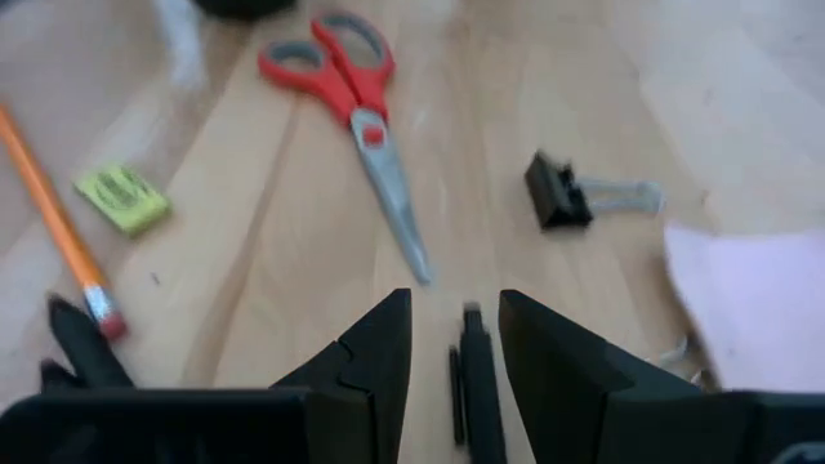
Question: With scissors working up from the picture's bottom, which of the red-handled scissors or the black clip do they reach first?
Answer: The black clip

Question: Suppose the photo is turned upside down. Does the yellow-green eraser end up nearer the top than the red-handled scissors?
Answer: Yes

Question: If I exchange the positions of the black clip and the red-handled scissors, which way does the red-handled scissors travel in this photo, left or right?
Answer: Right

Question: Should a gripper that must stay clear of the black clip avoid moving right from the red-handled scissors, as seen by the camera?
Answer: Yes

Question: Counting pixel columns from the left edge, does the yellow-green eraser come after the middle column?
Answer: No

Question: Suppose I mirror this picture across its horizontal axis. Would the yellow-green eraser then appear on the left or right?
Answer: Left

